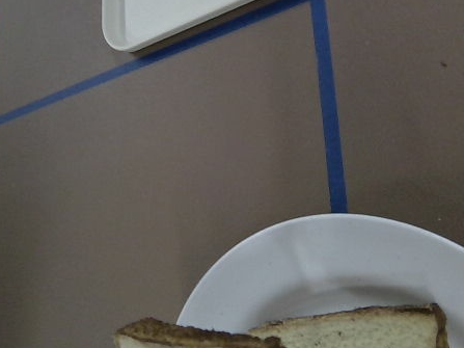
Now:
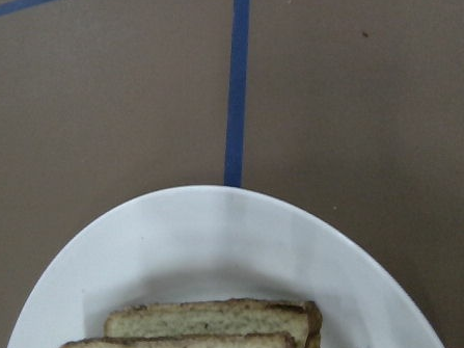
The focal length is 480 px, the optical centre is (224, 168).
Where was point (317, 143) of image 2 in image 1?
[413, 165]
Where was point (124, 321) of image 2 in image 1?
[263, 336]
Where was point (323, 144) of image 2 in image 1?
[419, 165]
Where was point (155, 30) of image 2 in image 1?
[246, 81]
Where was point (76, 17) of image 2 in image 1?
[171, 77]
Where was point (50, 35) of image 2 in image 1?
[150, 96]
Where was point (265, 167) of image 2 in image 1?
[367, 191]
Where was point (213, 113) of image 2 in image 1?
[311, 148]
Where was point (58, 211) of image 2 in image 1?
[180, 248]
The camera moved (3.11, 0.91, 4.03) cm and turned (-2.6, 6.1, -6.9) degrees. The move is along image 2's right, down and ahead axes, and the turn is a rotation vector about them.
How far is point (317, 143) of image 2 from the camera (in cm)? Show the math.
Match in image 1: (413, 165)
Lens distortion: small
Corrected for the turn = (413, 165) rotated by (2.6, -6.1, 6.9) degrees = (357, 163)
Parallax in x = 357 - 317 = 40 px
Pixels from centre = 357 - 224 = 133 px
Depth = (focal length × move right - pixels from centre × move ahead) / parallax = (480 × 3.11 - 133 × 4.03) / 40 = (1492.8 - 535.99) / 40 = 956.81 / 40 = 23.9 cm
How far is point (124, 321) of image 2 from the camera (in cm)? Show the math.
Match in image 1: (263, 336)
Lens distortion: small
Corrected for the turn = (263, 336) rotated by (2.6, -6.1, 6.9) degrees = (193, 312)
Parallax in x = 193 - 124 = 69 px
Pixels from centre = 193 - 224 = -31 px
Depth = (focal length × move right - pixels from centre × move ahead) / parallax = (480 × 3.11 - (-31) × 4.03) / 69 = (1492.8 - (-124.93)) / 69 = 1617.73 / 69 = 23.4 cm
